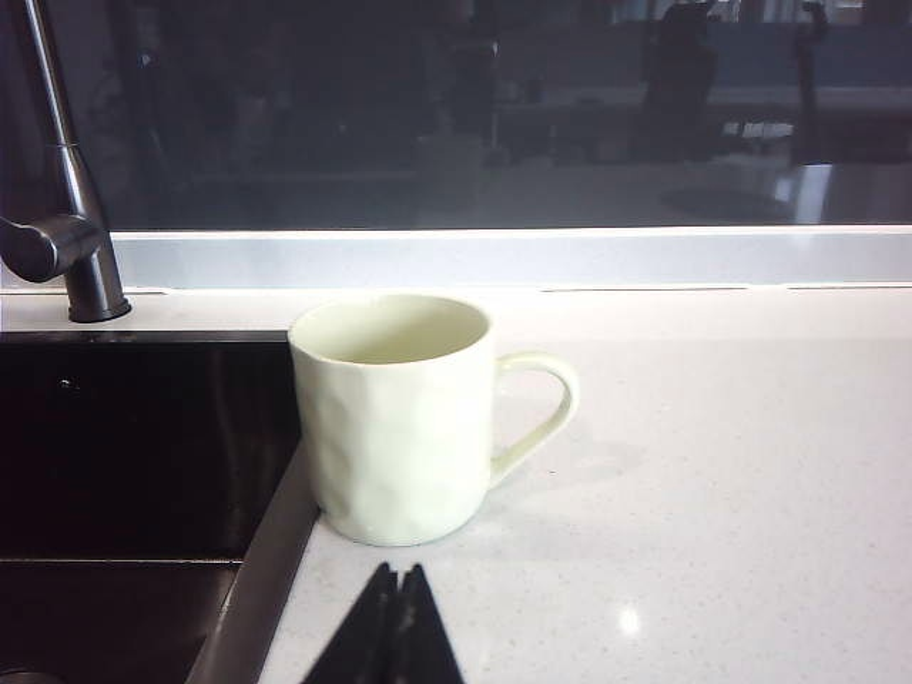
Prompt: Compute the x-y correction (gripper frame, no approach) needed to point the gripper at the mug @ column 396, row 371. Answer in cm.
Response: left by 1.9 centimetres, then down by 5.4 centimetres

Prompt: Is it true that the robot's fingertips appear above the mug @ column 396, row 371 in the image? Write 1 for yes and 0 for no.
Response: 0

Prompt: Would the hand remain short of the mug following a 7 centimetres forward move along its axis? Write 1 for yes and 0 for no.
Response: 1

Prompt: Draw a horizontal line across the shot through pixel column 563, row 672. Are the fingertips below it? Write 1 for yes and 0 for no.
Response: 0

